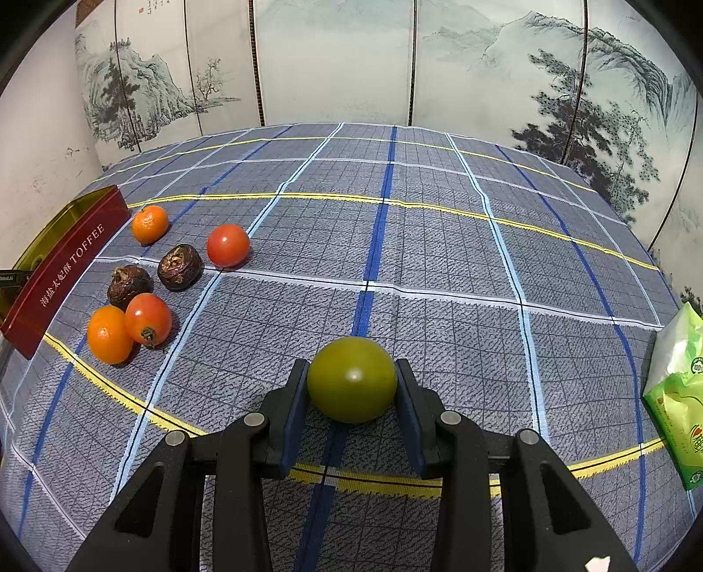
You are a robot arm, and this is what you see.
camera-to-point at [513, 226] distance: 21.7 cm
distance camera to the point at [459, 452]: 6.0 cm
the point at [227, 322]-the point at [303, 156] closer to camera: The point at [227, 322]
